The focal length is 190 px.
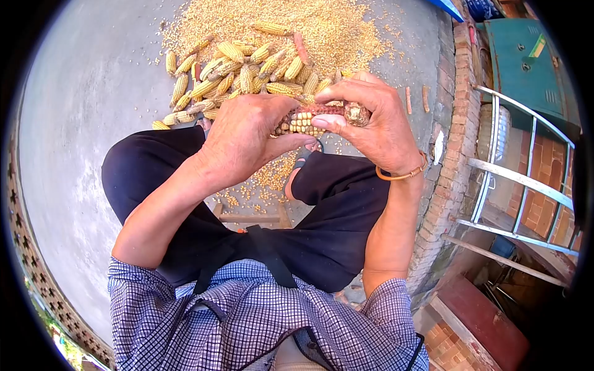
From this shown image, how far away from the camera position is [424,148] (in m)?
0.834

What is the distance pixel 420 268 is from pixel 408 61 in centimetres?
124.8

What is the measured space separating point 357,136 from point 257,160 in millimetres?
104

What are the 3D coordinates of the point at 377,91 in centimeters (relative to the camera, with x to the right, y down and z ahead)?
(7.7, -8.9, 15.6)

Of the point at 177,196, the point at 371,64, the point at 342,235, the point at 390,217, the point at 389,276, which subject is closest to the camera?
the point at 177,196

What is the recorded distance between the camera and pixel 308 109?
0.678ft

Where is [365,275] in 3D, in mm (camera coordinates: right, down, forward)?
(130, 175, 317)

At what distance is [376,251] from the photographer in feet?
0.936

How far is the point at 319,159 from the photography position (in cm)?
58.6

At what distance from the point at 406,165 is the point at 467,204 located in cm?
131.8

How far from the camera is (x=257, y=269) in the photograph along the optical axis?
0.320m

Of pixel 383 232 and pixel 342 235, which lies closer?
pixel 383 232

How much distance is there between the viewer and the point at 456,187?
83.6 cm

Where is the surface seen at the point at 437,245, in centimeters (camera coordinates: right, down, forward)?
(91.7, 40.8, 95.8)

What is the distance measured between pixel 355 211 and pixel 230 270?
25.5 centimetres

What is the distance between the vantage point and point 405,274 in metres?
0.280

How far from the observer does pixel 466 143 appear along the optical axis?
0.774 meters

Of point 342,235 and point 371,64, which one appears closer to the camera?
point 342,235

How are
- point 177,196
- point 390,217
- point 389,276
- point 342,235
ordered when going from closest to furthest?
point 177,196 < point 390,217 < point 389,276 < point 342,235

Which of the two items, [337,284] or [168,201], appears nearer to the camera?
[168,201]

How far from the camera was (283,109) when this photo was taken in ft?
0.577

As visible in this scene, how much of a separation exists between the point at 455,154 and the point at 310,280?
40.89 inches

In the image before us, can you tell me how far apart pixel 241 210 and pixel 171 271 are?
0.448 metres
